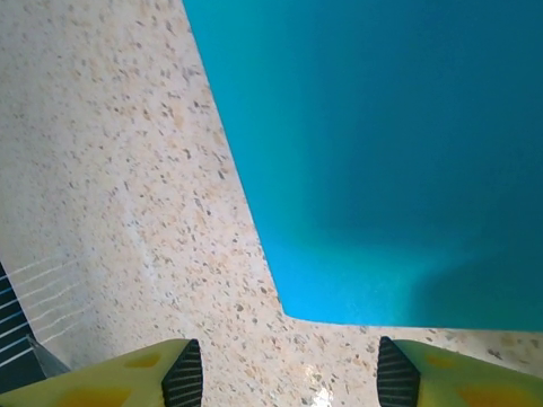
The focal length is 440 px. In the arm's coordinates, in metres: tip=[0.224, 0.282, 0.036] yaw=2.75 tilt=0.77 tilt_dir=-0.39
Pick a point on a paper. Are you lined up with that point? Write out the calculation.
Paper: pixel (429, 91)
Spot straight below the gripper: (370, 295)
Error right in the picture ≈ 0.010 m
Error up in the picture ≈ 0.053 m
Picture right, in the arm's axes = (cos(yaw), sin(yaw)) = (cos(2.75), sin(2.75)) = (-0.924, 0.382)
Picture up, in the arm's axes = (-sin(yaw), cos(yaw)) = (-0.382, -0.924)
Move = error right × picture right + error up × picture up = 0.010 × (-0.924, 0.382) + 0.053 × (-0.382, -0.924) = (-0.029, -0.045) m
Goal = tip + move = (0.224, 0.282) + (-0.029, -0.045) = (0.195, 0.237) m
Distance to move = √((-0.029)² + (-0.045)²) = 0.054 m
Lined up (within 0.02 m)? 0.054 ≥ 0.02, so no
